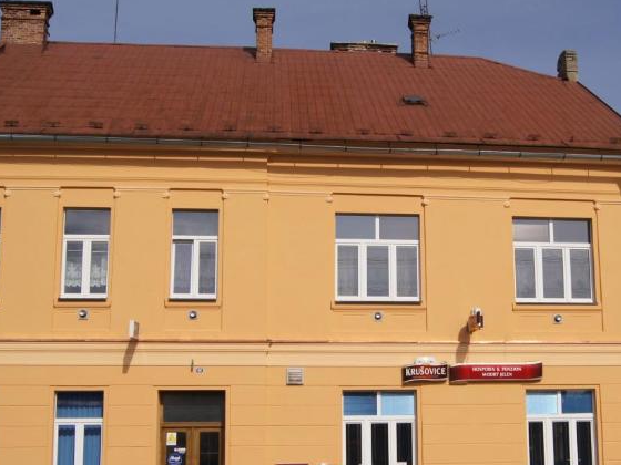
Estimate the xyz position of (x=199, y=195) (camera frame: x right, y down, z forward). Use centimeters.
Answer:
(-212, -70, 1727)

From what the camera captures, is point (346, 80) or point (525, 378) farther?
point (346, 80)

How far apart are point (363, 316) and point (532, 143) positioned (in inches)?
196

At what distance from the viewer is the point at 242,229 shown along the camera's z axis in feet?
56.0

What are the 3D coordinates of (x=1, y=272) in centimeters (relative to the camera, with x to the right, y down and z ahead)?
(-570, 77, 1693)

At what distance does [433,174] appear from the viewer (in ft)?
58.0

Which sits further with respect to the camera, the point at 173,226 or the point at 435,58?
the point at 435,58

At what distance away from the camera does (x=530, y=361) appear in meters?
17.0

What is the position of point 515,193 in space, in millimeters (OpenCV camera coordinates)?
(4194, -814, 17770)

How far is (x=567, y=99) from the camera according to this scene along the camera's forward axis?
20987 mm

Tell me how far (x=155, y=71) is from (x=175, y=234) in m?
5.31

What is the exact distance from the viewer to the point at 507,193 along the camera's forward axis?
1775 cm

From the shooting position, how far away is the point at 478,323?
659 inches

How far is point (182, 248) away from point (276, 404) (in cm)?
351

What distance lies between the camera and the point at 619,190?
709 inches

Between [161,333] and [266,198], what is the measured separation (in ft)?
10.7

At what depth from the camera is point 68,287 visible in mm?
17037

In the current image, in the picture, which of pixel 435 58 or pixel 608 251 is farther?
pixel 435 58

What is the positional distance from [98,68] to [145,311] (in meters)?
6.86

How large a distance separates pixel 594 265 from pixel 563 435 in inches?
140

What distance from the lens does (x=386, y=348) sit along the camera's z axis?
55.3 ft
